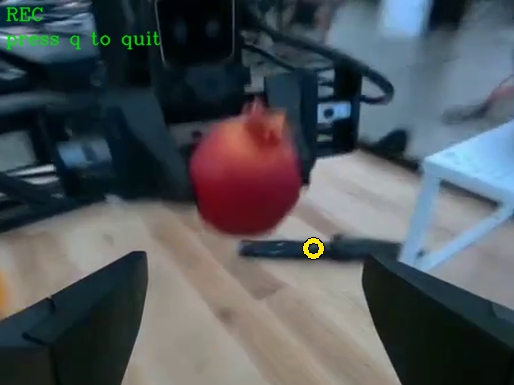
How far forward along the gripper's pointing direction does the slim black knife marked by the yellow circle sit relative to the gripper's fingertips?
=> 28.2 centimeters.
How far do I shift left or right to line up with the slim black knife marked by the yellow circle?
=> 9.2 centimeters right.
